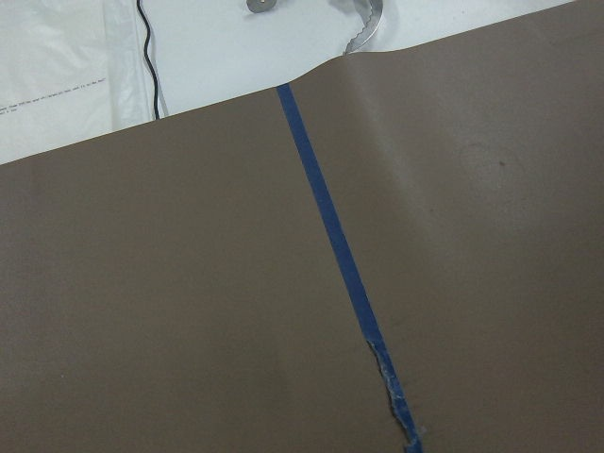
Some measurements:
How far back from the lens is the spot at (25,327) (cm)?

28.0

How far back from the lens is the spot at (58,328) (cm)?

27.7

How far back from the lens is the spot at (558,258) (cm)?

26.8

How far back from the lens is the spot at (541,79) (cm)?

32.2

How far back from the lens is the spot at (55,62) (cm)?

50.7

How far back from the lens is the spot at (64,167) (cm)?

32.6

